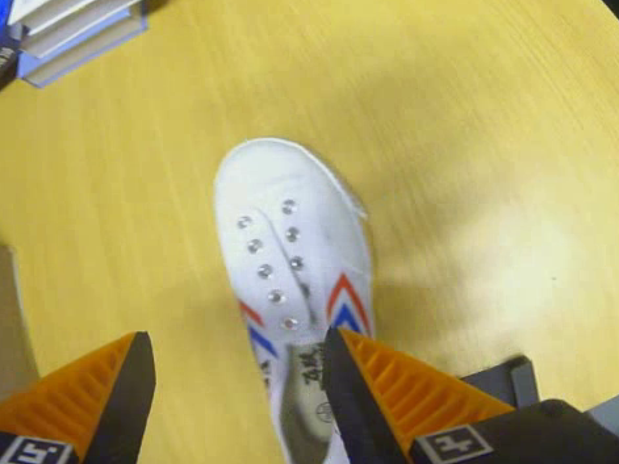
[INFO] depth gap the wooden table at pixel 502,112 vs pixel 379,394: 13.2 centimetres
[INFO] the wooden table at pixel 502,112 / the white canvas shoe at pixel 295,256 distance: 16.4 centimetres
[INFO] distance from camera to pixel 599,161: 22.1 centimetres
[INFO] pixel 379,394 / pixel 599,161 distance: 21.6 centimetres
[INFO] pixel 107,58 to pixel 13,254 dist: 25.8 centimetres
